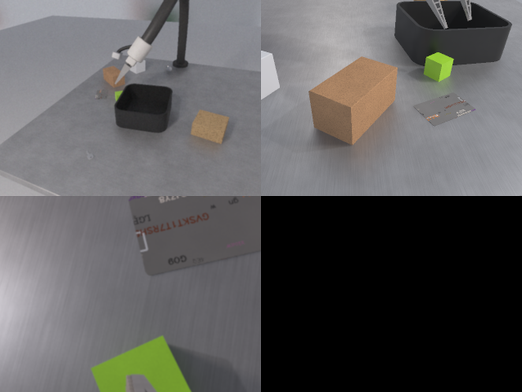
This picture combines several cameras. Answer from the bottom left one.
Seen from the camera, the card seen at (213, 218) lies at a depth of 203 mm.
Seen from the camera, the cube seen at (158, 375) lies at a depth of 151 mm.
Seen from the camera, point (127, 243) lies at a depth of 206 mm.
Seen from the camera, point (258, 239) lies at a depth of 197 mm.
